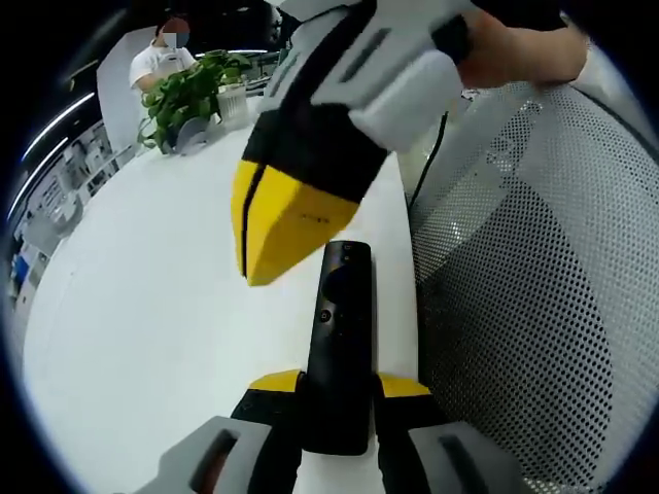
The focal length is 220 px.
**Which is nearer in depth, the point at (271, 393) or the white table at (154, 298)?
[A] the point at (271, 393)
[B] the white table at (154, 298)**
A

**Which is nearer in depth, the point at (174, 303) or the black remote control at (341, 329)?
[A] the point at (174, 303)
[B] the black remote control at (341, 329)**
B

**Which is nearer in depth, the point at (406, 347) or the point at (385, 87)?
[A] the point at (385, 87)
[B] the point at (406, 347)**
A

